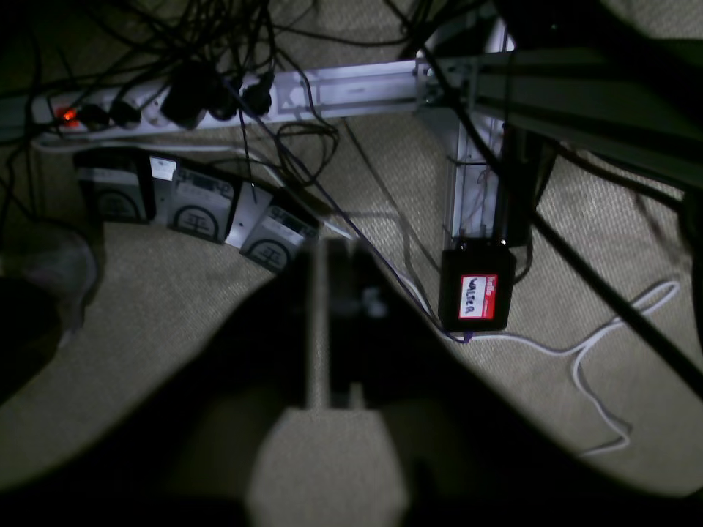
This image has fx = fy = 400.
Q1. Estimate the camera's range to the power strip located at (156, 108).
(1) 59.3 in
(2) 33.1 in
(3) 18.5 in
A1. (3) 18.5 in

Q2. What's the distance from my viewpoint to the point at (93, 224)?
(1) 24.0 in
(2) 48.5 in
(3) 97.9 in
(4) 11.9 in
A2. (1) 24.0 in

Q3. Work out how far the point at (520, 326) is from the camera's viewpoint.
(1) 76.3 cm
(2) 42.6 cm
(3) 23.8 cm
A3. (1) 76.3 cm

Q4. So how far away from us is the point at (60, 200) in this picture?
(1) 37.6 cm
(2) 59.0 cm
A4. (2) 59.0 cm

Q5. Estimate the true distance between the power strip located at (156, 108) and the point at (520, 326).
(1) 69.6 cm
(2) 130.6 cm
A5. (1) 69.6 cm

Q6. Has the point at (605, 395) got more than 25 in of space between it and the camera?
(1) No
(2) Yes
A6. (2) Yes

